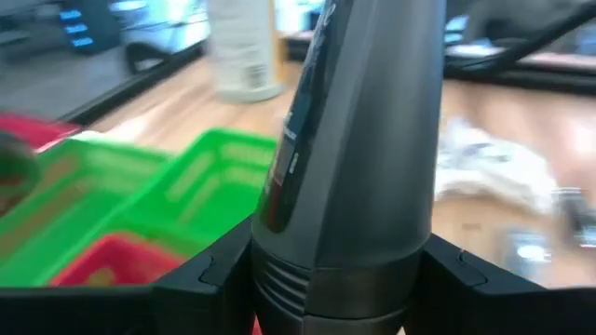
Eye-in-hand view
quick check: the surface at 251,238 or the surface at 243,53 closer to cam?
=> the surface at 251,238
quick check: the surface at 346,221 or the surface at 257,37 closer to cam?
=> the surface at 346,221
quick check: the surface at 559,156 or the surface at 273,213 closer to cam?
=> the surface at 273,213
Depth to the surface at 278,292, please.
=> 67 millimeters
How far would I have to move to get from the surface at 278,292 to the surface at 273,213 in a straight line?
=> 18 millimeters
